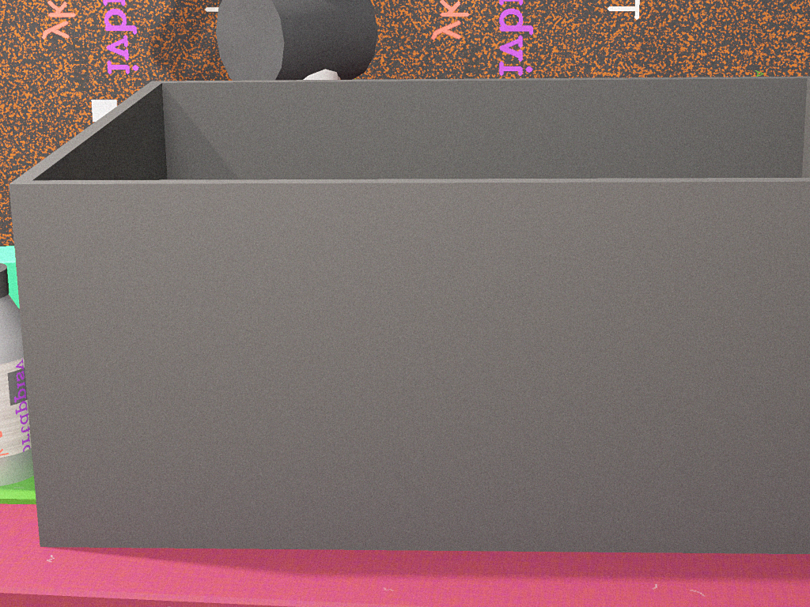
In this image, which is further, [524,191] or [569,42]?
[569,42]

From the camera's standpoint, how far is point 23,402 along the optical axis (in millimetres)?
804

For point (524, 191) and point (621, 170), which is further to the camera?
point (621, 170)

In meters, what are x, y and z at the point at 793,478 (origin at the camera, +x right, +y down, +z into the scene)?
(0.171, 0.077, 0.713)

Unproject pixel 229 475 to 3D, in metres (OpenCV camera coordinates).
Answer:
(-0.079, 0.077, 0.727)

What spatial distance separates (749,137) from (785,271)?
293mm

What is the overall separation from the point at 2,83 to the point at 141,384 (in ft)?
2.660

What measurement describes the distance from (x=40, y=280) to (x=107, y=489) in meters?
0.101

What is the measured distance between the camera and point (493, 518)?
2.381ft

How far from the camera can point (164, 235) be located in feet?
2.286

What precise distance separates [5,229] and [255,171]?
57.7 cm

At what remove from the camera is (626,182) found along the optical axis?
2.229 feet

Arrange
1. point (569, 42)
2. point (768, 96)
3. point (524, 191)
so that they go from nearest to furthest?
point (524, 191) → point (768, 96) → point (569, 42)

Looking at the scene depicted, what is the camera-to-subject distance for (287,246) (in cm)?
69.5

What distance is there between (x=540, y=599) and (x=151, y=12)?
87.3 centimetres

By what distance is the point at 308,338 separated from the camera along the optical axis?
0.707 metres

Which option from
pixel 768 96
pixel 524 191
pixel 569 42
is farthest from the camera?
pixel 569 42

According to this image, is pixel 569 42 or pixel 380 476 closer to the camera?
pixel 380 476

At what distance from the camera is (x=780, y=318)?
692 mm

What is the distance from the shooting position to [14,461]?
0.806 meters

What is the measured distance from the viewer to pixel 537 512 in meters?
0.724

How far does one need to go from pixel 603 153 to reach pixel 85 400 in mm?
387

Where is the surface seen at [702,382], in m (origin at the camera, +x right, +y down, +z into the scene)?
(0.129, 0.034, 0.702)
